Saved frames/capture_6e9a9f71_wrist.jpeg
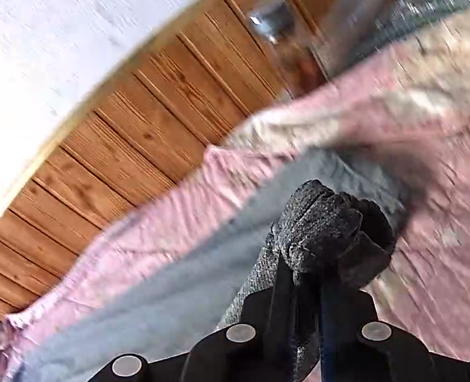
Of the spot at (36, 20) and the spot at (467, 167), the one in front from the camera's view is the spot at (467, 167).
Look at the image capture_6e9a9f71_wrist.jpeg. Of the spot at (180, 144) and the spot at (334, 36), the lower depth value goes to the spot at (334, 36).
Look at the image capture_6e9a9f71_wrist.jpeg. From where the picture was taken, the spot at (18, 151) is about 58.9 cm away.
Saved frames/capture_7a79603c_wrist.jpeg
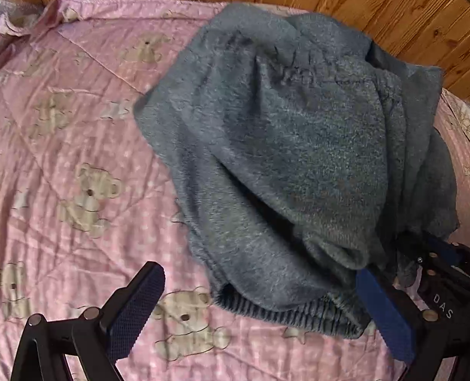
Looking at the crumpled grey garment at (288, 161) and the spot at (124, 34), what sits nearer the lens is the crumpled grey garment at (288, 161).
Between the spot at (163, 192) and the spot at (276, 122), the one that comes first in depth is the spot at (276, 122).
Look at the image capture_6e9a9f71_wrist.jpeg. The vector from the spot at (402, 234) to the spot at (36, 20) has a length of 59.2 cm.
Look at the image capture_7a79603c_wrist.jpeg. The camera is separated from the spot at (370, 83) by 10.8 cm.
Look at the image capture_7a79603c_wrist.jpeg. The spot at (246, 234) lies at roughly 11.8 cm from the camera.
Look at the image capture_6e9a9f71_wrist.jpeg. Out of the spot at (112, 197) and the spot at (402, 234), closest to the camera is the spot at (402, 234).
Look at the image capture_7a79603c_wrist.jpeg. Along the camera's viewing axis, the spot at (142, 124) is 17.8 cm out.
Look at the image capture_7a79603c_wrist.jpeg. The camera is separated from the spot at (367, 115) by 10.3 cm.
